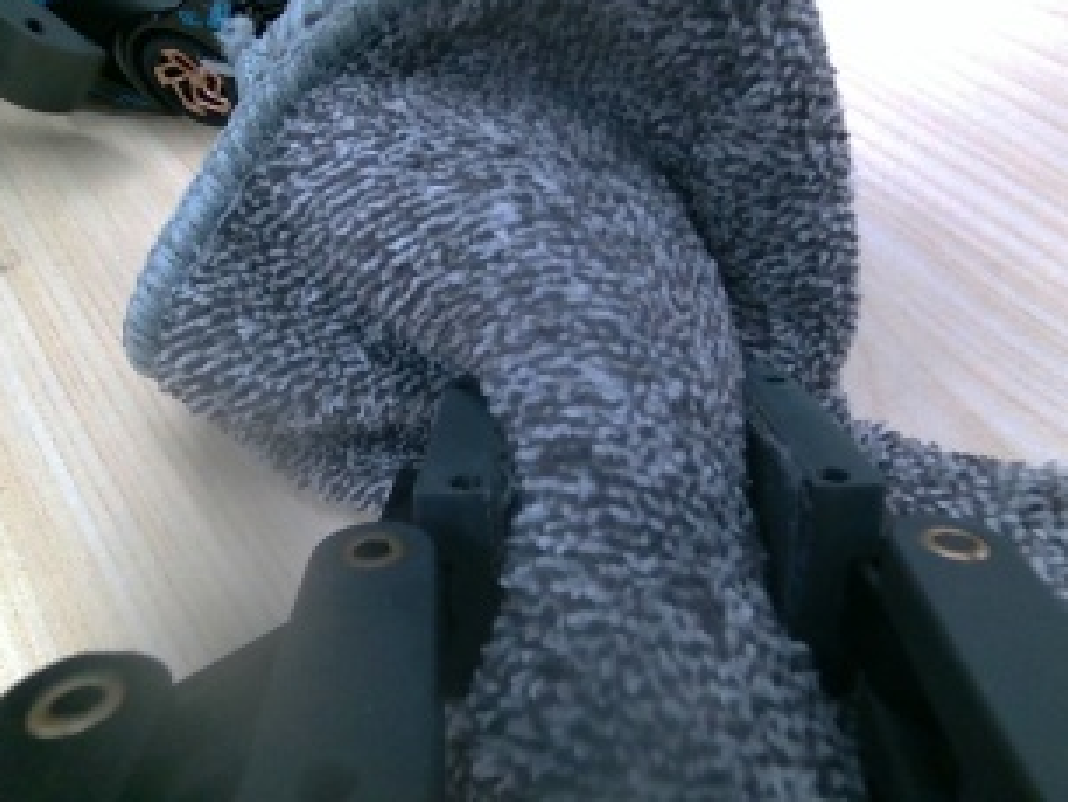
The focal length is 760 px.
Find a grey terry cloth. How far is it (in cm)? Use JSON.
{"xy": [516, 197], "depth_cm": 8.5}
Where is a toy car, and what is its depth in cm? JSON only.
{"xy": [148, 8], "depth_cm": 15.3}
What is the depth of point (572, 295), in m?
0.082
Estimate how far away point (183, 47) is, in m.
0.156
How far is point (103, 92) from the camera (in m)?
0.170
